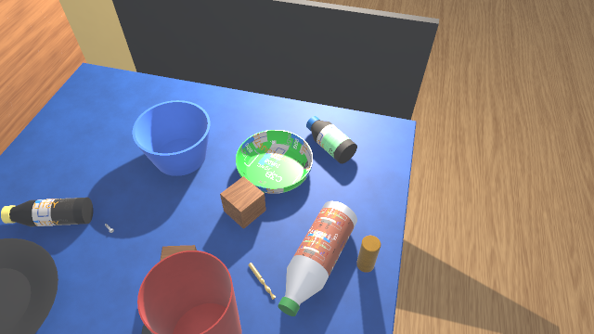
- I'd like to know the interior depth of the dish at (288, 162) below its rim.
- 3.3 centimetres
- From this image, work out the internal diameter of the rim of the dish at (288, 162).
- 14.1 centimetres
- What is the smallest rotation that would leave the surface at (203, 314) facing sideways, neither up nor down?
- 90°
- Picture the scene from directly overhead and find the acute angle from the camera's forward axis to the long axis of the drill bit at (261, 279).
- 36°
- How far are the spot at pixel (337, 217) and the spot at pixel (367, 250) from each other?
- 7.6 centimetres
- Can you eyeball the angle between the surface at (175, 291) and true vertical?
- 1°
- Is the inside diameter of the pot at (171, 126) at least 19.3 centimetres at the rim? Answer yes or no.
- no
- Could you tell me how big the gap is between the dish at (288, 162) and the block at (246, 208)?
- 0.6 centimetres
